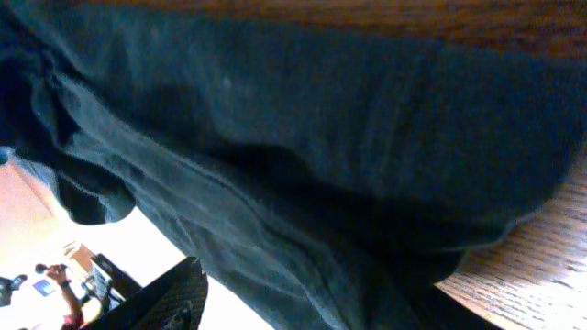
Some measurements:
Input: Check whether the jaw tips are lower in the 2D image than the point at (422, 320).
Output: no
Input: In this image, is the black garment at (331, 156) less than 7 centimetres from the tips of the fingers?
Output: yes
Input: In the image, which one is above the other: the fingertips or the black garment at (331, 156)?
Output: the black garment at (331, 156)
